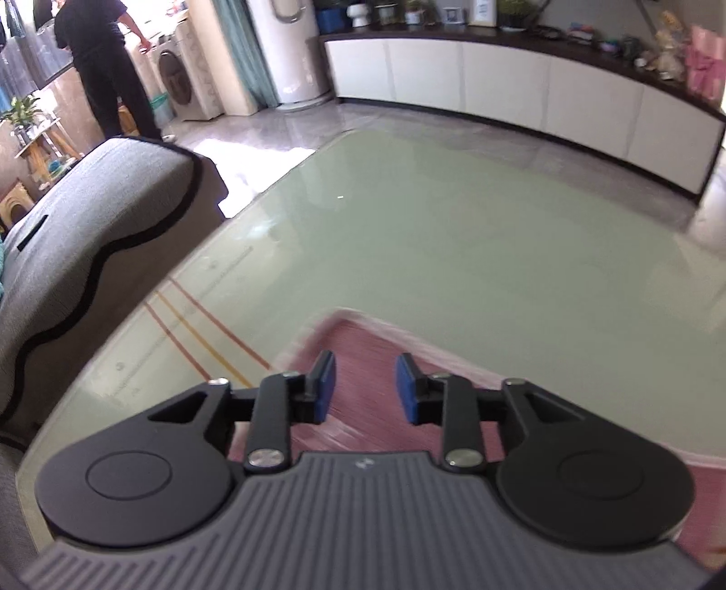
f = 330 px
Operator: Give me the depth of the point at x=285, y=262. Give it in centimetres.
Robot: Roughly 31.6 centimetres from the viewpoint.
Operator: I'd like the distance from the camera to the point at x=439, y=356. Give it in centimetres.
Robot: Around 23.2 centimetres.
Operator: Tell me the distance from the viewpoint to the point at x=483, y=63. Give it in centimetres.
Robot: Looks like 117.0 centimetres.
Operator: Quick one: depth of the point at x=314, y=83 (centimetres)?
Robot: The depth is 182.6 centimetres.
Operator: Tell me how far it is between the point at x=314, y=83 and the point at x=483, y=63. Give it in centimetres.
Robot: My estimate is 109.0 centimetres.
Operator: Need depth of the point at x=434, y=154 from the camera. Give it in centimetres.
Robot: Looks like 39.3 centimetres.
